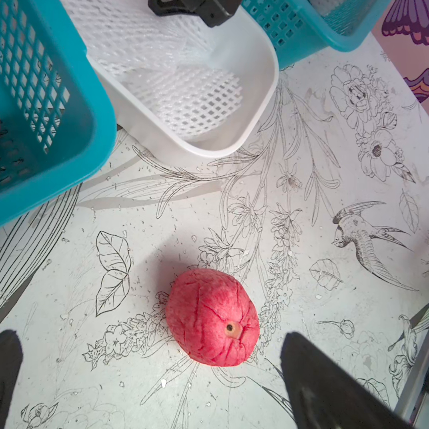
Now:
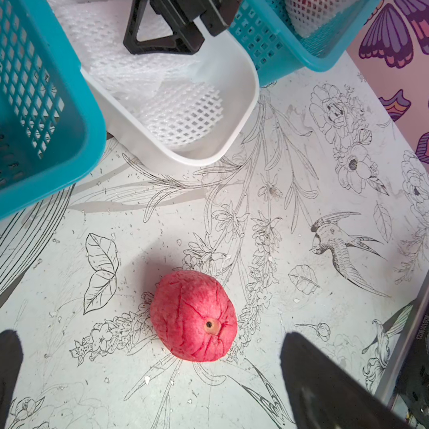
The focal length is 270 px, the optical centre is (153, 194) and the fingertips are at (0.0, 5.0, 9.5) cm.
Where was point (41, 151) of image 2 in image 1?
[47, 146]
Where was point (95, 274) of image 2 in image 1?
[106, 274]
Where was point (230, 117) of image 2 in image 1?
[248, 103]
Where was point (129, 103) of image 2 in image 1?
[139, 91]
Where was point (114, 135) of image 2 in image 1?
[123, 126]
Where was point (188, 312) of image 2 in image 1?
[207, 316]
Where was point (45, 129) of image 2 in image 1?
[50, 122]
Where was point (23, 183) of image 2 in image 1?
[30, 180]
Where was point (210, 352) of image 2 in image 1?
[231, 357]
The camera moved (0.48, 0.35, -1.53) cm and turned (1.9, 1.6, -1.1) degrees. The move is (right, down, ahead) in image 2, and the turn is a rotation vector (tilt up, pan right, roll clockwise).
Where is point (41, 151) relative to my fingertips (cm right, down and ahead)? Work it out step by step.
Same point in image 1: (47, 146)
Lens distortion: small
With the camera's turn undone = (47, 146) rotated by (-1.9, -1.6, 1.1) degrees = (40, 153)
Disparity in y = 153 - 151 = 2 px, too small to triangulate
Depth by eye ≈ 22.9 cm
Right of the camera ≈ -9.5 cm
Down from the camera ≈ -3.4 cm
Offset = (right, down, depth) - fingertips = (-9.5, -3.4, 22.9) - (0.0, 5.0, 9.5) = (-9.5, -8.4, 13.4) cm
Between the fingers? no
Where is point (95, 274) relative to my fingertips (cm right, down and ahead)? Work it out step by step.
Same point in image 1: (106, 274)
Lens distortion: small
With the camera's turn undone = (106, 274) rotated by (-1.9, -1.6, 1.1) degrees = (96, 283)
Disparity in y = 283 - 274 = 9 px, too small to triangulate
Depth by eye ≈ 24.6 cm
Right of the camera ≈ -5.3 cm
Down from the camera ≈ 6.8 cm
Offset = (right, down, depth) - fingertips = (-5.3, 6.8, 24.6) - (0.0, 5.0, 9.5) = (-5.3, 1.8, 15.1) cm
Between the fingers? no
